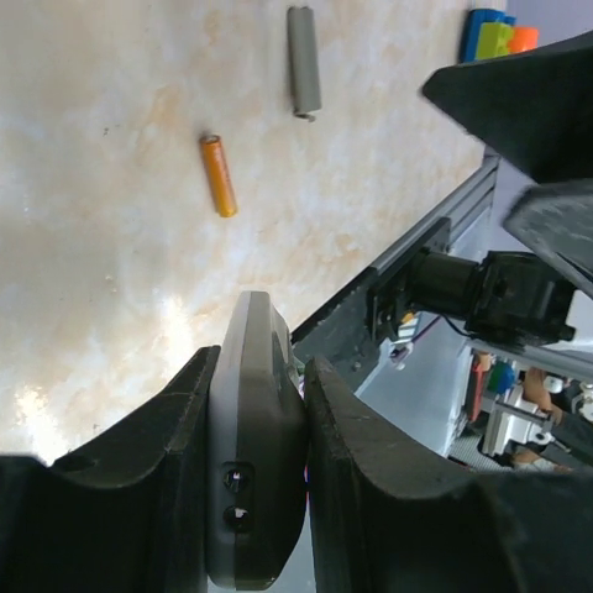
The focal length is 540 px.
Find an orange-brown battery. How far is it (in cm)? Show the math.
Location: (213, 151)
Opposite edges: (208, 136), (228, 217)
Apparent size = √((228 - 208)² + (217 - 136)²) = 83 px
True size ≈ 4.3 cm
Depth = focal length · true size / apparent size = 540 · 4.3 / 83 = 28.0 cm
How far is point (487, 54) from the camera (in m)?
0.507
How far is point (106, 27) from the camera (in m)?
0.204
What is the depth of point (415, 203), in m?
0.538
